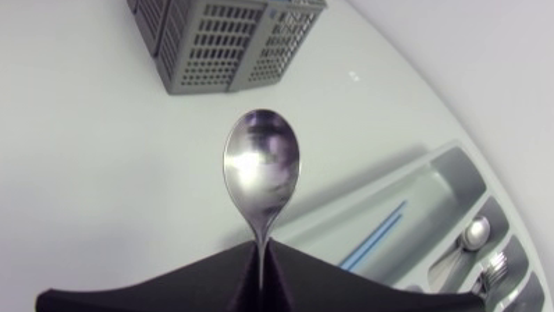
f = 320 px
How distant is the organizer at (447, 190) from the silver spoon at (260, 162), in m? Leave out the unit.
0.390
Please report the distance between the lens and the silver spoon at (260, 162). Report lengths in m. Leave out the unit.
0.109
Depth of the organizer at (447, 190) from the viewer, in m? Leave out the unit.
0.405
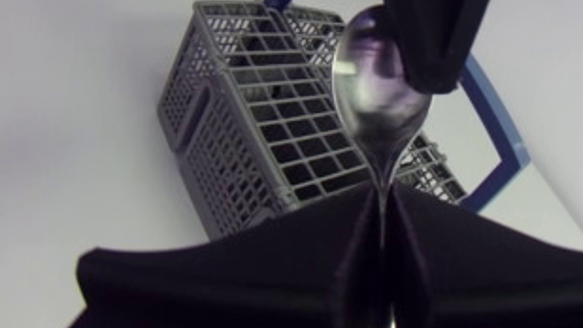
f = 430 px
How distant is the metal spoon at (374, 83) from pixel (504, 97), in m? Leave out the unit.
0.690
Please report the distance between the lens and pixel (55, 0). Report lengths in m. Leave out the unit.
0.368
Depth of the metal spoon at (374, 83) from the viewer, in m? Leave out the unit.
0.105
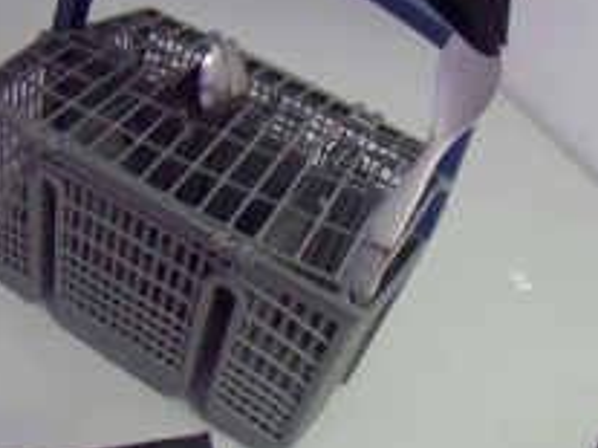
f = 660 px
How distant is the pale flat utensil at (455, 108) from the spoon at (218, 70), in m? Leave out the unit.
0.146
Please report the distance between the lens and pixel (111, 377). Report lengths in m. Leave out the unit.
0.335
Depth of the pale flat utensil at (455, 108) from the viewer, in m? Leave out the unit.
0.221
